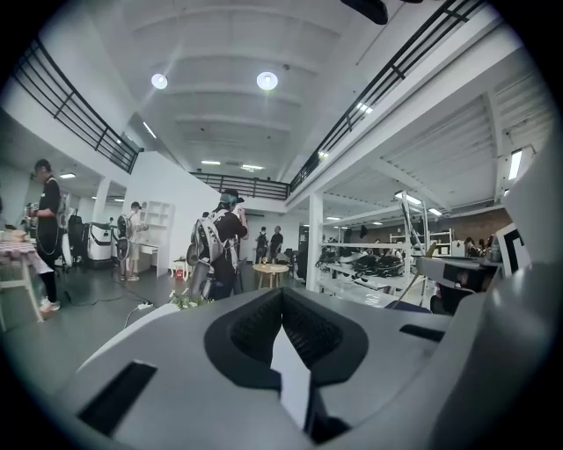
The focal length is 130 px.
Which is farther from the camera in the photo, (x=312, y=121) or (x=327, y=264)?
(x=312, y=121)

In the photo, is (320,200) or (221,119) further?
(221,119)

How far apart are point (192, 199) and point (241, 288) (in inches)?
127.71

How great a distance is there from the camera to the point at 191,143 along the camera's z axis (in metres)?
6.89

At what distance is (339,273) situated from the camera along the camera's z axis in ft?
11.02

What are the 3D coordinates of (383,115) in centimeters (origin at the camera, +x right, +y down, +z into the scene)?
(140.6, -146.7, 124.8)

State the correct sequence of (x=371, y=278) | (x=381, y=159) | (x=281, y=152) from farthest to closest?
(x=281, y=152), (x=381, y=159), (x=371, y=278)

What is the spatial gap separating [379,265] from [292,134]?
7306 millimetres

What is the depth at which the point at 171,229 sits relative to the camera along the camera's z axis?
3.59 m

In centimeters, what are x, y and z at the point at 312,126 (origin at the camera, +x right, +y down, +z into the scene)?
(143.3, -437.5, 518.0)

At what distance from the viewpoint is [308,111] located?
15.528 feet

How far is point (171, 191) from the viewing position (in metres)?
3.66

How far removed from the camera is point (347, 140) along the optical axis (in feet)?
6.73

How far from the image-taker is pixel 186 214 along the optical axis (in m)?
3.84

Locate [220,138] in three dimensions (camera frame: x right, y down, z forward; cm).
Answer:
(-361.1, -503.4, 678.5)

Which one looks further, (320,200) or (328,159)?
(320,200)

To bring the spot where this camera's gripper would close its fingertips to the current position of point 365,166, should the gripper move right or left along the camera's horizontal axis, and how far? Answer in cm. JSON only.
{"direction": "right", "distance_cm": 153.3}

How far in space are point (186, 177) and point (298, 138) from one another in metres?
5.62

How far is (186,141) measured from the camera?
6600 mm

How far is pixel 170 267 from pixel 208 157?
8083 mm

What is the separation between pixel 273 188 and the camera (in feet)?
21.79

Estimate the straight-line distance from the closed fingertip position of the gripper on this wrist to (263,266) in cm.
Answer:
239.3

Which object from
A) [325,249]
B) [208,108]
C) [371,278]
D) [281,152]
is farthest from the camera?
[281,152]

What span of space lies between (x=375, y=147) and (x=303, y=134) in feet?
17.76

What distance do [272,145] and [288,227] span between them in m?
5.11

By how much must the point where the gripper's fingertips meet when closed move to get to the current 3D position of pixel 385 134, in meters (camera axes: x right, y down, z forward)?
(1.419, -1.253, 1.233)

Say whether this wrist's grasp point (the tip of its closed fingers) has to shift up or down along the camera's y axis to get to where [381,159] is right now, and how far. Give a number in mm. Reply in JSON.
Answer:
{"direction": "up", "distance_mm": 1349}
